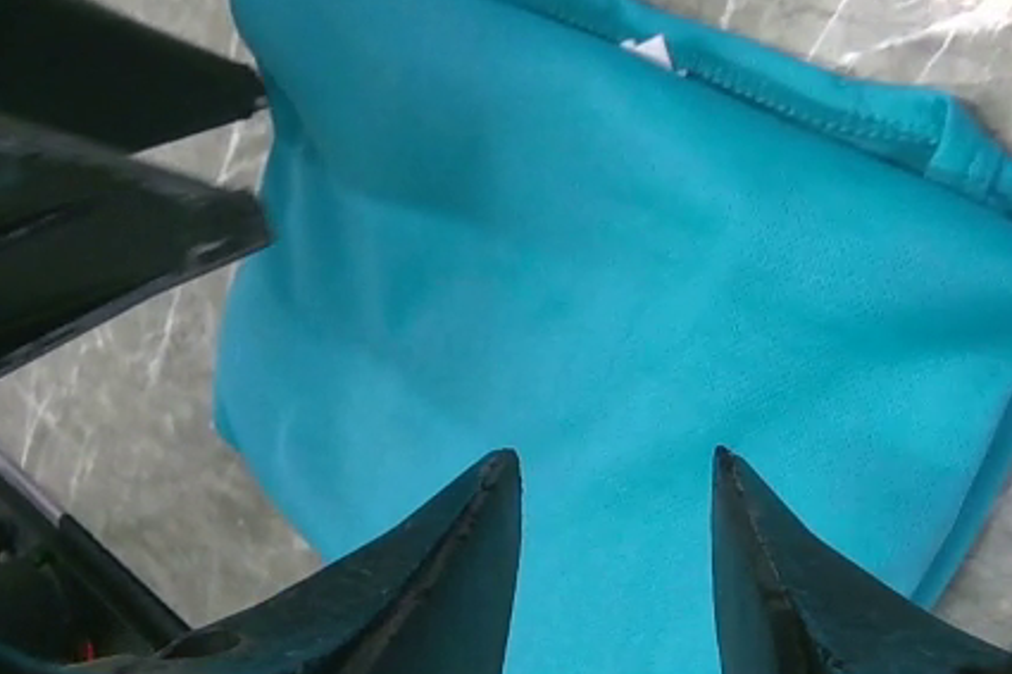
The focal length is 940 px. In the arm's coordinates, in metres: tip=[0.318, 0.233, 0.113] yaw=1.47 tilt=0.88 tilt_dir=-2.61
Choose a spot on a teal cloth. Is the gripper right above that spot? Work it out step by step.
Teal cloth: pixel (586, 256)
Going straight down, the gripper lands at: (820, 382)
Gap right in the picture ≈ -0.064 m
Gap up in the picture ≈ 0.025 m
Picture right, in the arm's axes = (cos(yaw), sin(yaw)) = (cos(1.47), sin(1.47)) = (0.101, 0.995)
Picture up, in the arm's axes = (-sin(yaw), cos(yaw)) = (-0.995, 0.101)
Move = gap right * picture right + gap up * picture up = -0.064 * (0.101, 0.995) + 0.025 * (-0.995, 0.101) = (-0.031, -0.061) m
Goal = tip + move = (0.318, 0.233) + (-0.031, -0.061) = (0.287, 0.172) m
Distance to move = sqrt((-0.031)^2 + (-0.061)^2) = 0.068 m
Lined up (within 0.02 m)? 0.068 >= 0.02, so no
